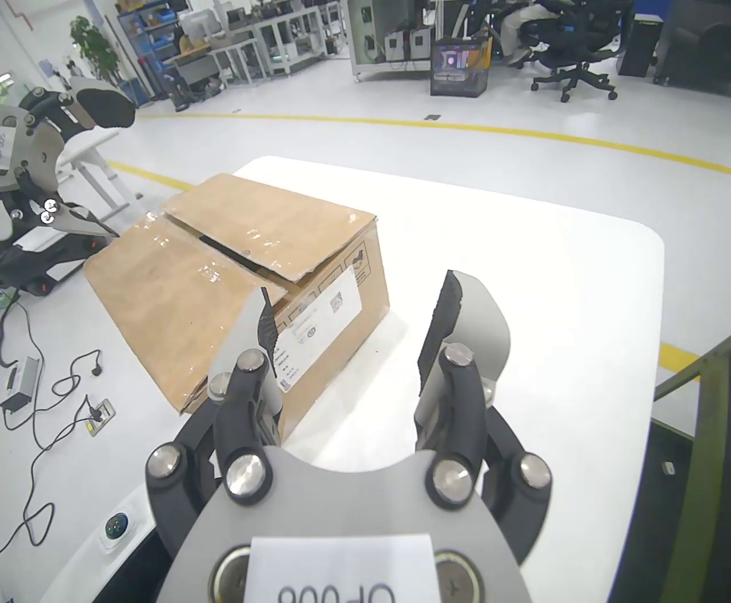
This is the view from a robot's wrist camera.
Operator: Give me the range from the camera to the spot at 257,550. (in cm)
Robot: 4.7 centimeters
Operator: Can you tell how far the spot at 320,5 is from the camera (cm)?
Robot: 376.7 centimeters
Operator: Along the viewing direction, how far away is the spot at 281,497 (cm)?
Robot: 5.6 centimeters
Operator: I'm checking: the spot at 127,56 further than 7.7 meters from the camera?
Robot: No
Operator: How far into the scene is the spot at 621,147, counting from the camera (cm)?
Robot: 149.8 centimeters
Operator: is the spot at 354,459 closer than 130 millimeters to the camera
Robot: No
